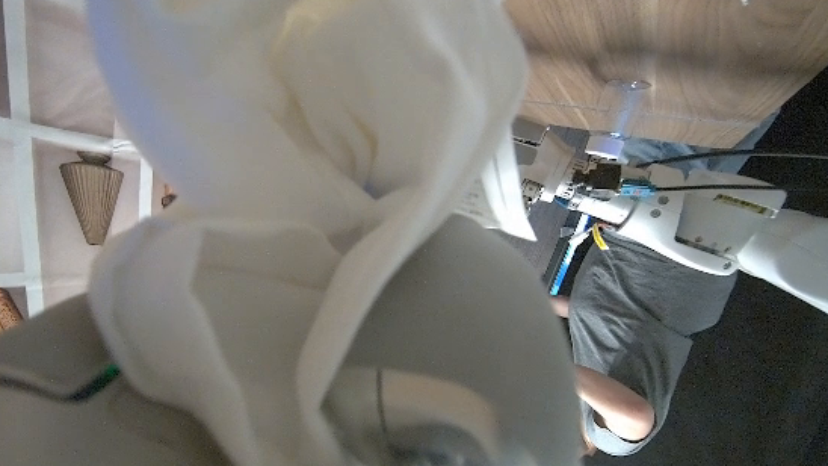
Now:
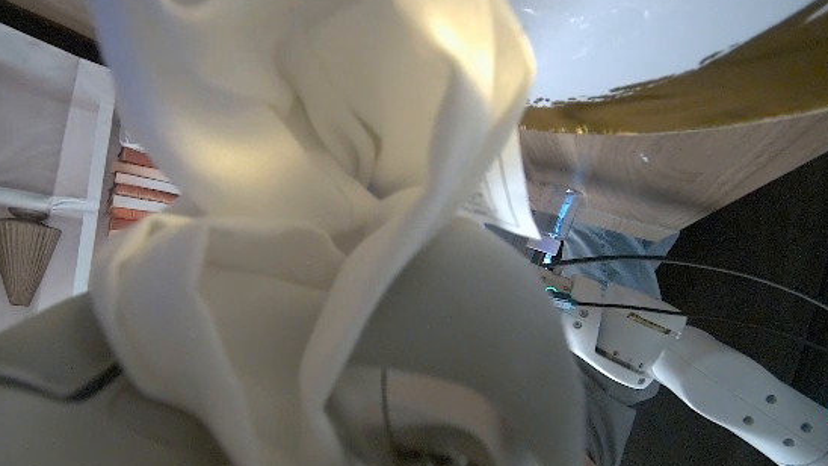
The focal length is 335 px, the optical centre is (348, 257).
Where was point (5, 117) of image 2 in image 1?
[65, 60]
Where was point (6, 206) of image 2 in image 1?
[75, 150]
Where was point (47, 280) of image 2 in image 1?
[115, 221]
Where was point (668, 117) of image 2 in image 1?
out of view
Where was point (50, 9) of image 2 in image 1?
out of view
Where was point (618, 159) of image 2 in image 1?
[709, 11]
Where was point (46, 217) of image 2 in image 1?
[109, 159]
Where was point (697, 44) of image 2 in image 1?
out of view
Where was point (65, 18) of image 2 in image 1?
out of view
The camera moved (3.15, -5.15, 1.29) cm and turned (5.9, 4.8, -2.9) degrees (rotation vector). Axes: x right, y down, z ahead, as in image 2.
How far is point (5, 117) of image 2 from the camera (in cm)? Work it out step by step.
Same point in image 1: (65, 60)
Lens distortion: small, but non-square pixels can throw off triangulation
Depth ≈ 41.9 cm
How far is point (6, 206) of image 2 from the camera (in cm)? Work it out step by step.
Same point in image 1: (75, 150)
Lens distortion: small, but non-square pixels can throw off triangulation
Depth ≈ 44.7 cm
